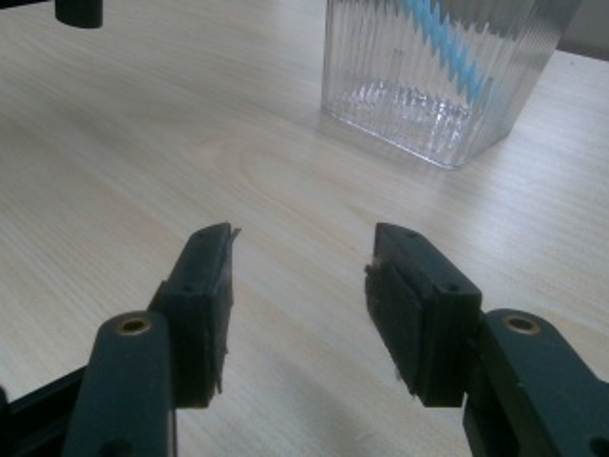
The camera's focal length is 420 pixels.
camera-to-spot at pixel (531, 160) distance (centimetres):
25.0
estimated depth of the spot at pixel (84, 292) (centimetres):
14.9
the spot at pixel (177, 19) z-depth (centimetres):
38.9
